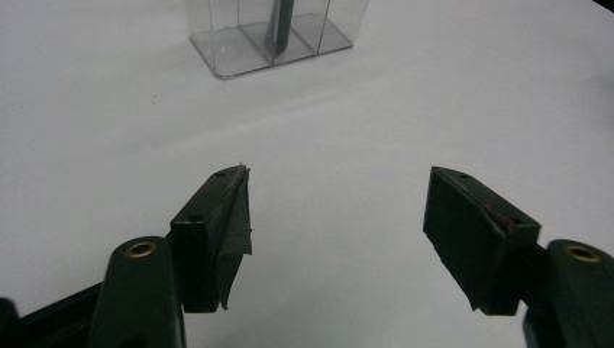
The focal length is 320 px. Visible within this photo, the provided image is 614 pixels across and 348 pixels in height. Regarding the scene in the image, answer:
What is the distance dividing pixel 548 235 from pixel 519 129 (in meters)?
0.096

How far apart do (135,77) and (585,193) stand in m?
0.322

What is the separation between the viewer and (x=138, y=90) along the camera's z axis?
202 mm

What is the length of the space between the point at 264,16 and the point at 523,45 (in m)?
0.298

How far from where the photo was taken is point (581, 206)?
21.3 centimetres

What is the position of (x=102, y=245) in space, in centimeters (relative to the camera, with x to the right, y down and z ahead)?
(-9.3, 3.2, 14.2)

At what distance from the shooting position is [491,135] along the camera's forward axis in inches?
9.45

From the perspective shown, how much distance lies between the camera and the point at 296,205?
6.84 inches

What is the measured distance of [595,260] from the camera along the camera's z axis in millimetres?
61

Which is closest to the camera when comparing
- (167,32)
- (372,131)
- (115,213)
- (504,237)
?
(504,237)

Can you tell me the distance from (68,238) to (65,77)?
0.115 metres

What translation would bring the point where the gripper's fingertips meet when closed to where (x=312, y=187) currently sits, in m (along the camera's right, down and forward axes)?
(-0.007, 0.000, 0.069)

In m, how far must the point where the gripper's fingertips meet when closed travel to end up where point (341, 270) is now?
0.059

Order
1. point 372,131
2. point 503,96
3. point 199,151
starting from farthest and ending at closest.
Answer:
1. point 503,96
2. point 372,131
3. point 199,151

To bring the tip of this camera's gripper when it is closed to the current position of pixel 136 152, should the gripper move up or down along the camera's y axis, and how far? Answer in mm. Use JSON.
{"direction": "up", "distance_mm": 19}

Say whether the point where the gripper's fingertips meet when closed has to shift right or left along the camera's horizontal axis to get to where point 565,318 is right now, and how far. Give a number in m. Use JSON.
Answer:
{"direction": "right", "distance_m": 0.034}

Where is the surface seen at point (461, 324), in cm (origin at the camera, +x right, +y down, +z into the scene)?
(7.5, 7.3, 15.2)

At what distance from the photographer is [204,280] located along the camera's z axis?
0.072 m

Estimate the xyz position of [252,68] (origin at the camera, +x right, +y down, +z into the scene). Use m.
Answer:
(-0.040, -0.077, 0.228)

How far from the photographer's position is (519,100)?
27.5 centimetres

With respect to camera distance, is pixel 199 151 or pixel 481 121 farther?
pixel 481 121

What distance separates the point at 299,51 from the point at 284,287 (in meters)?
0.174

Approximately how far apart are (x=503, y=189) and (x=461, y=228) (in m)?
0.156

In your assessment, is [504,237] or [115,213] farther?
[115,213]

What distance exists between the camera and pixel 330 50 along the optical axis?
260mm

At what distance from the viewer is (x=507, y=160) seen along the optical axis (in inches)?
8.91

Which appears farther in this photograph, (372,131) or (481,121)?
(481,121)
